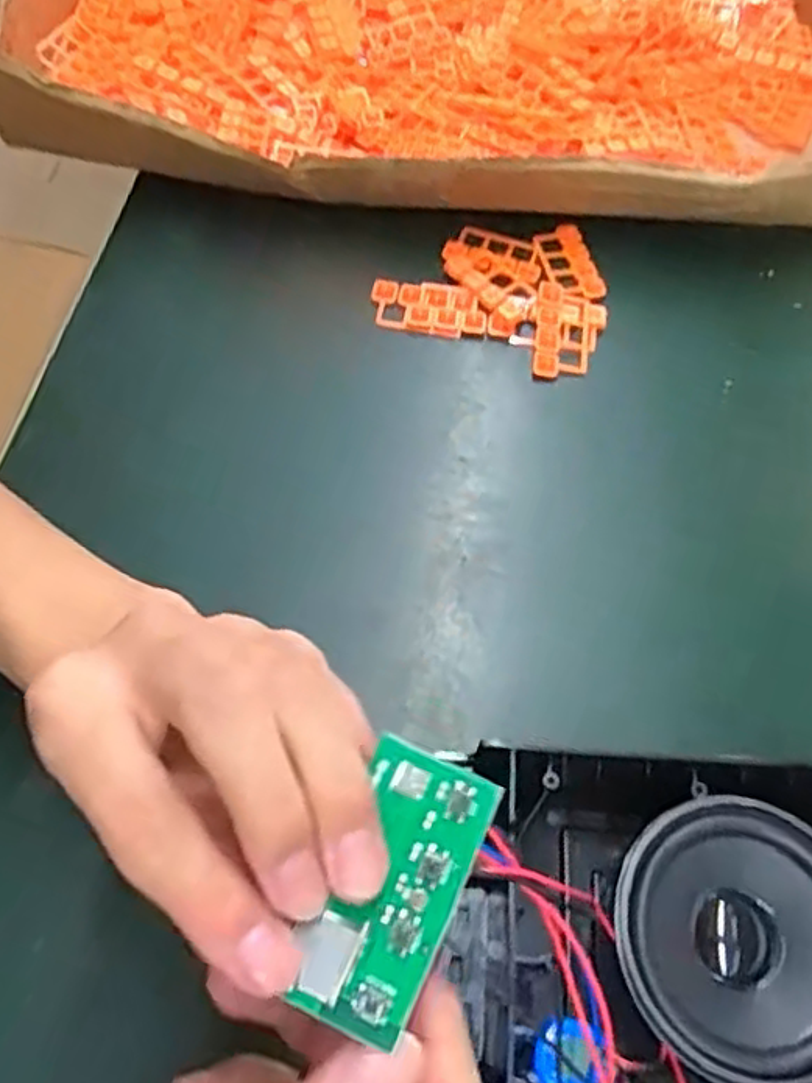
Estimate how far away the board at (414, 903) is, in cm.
18.3
